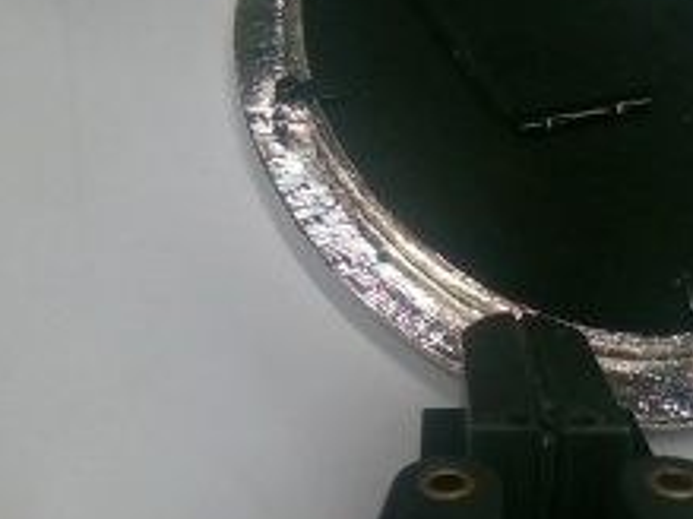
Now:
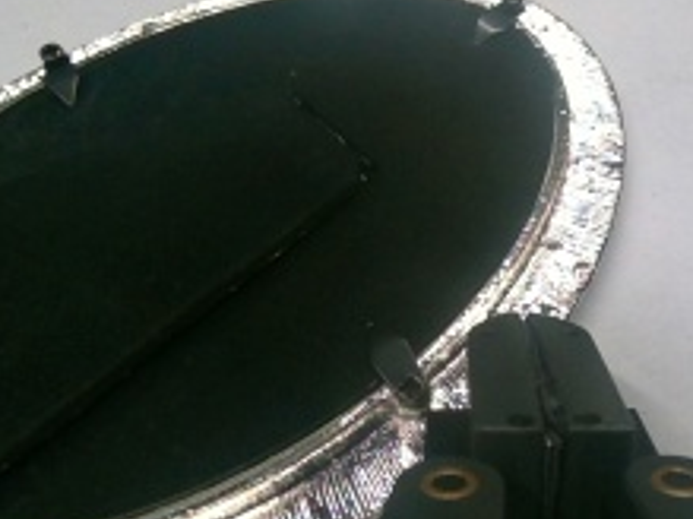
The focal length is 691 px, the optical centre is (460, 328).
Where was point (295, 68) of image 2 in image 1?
out of view
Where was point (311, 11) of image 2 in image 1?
out of view
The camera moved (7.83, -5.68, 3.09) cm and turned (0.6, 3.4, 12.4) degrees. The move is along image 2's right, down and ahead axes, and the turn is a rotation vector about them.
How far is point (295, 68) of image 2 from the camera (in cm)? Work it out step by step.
Same point in image 1: out of view, so can't triangulate
Depth ≈ 14.3 cm
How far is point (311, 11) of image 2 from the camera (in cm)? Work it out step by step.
Same point in image 1: out of view, so can't triangulate
Depth ≈ 15.8 cm
